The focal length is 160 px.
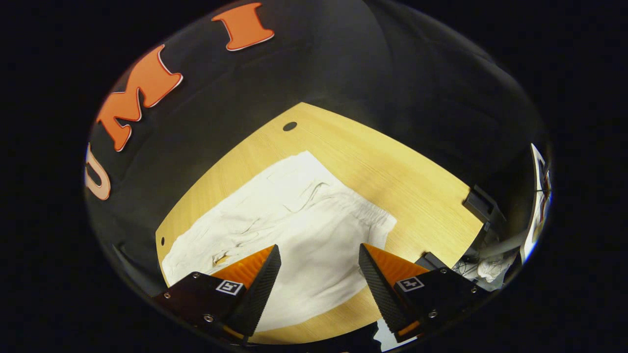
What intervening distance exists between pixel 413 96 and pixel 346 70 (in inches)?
12.72

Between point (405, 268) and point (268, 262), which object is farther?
point (268, 262)

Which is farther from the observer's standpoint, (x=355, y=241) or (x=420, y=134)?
(x=420, y=134)

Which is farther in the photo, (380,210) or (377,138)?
(377,138)

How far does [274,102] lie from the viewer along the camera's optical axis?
0.52 m

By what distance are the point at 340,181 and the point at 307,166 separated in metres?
0.09

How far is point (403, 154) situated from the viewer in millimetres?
321

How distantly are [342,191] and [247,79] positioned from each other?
0.48 m

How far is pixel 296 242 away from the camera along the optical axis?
0.26m

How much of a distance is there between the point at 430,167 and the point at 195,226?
2.187 ft

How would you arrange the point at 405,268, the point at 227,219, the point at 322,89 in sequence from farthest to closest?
the point at 322,89, the point at 227,219, the point at 405,268

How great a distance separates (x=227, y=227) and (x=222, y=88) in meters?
0.45

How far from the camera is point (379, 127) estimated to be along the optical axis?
2.367 feet

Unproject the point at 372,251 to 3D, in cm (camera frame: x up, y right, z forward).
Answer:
(-7.2, 5.1, 12.1)

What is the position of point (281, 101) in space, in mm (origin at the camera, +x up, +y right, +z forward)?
(349, -132, 533)

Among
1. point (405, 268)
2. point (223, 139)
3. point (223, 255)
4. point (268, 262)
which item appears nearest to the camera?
point (405, 268)

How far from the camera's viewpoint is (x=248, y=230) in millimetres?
304

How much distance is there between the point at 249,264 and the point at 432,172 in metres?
0.36

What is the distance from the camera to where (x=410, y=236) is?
0.725 ft

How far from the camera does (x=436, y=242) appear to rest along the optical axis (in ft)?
0.64

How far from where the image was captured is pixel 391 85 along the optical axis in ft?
1.70

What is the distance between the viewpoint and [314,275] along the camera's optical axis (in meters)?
0.22

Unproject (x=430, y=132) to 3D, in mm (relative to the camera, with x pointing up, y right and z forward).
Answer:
(277, 585, 614)
